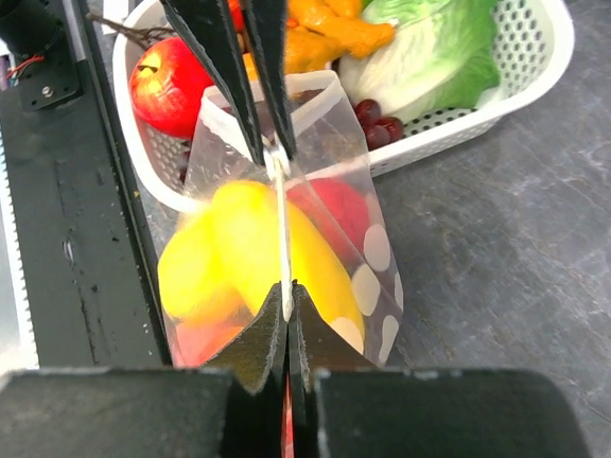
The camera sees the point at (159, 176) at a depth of 322 millimetres.
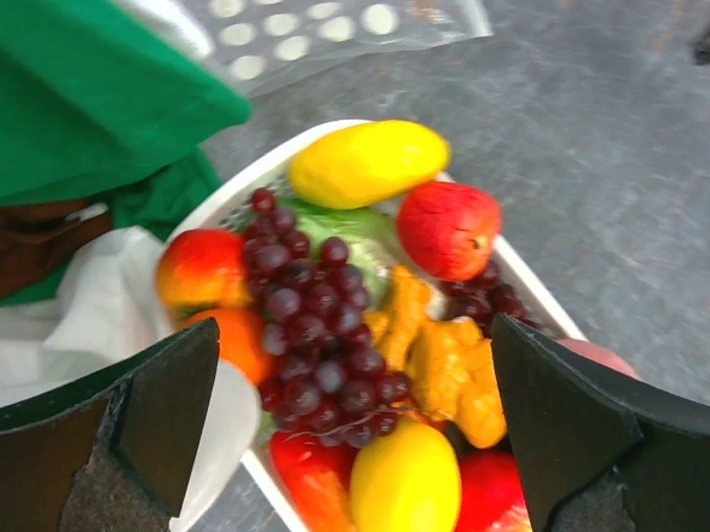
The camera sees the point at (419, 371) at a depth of 320 millimetres.
